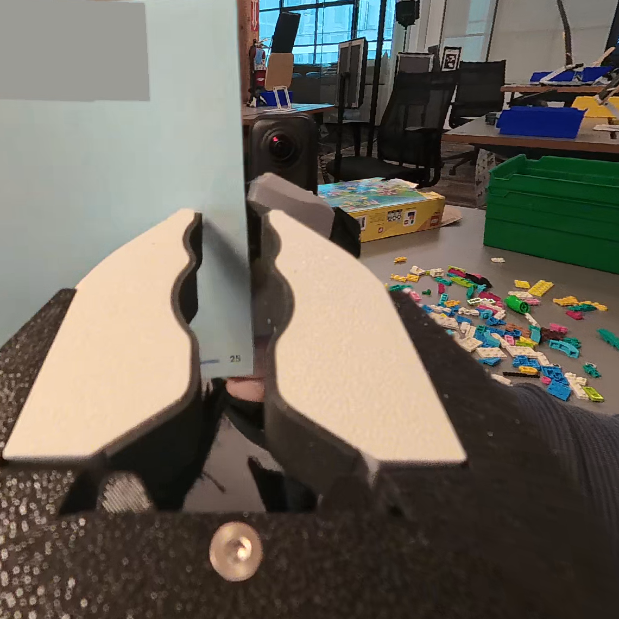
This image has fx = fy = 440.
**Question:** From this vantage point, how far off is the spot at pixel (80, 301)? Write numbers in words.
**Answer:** eighty-four millimetres

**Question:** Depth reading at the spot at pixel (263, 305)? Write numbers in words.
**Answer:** one hundred sixty-three millimetres

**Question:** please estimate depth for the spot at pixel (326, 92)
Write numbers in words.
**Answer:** four thousand six hundred nine millimetres

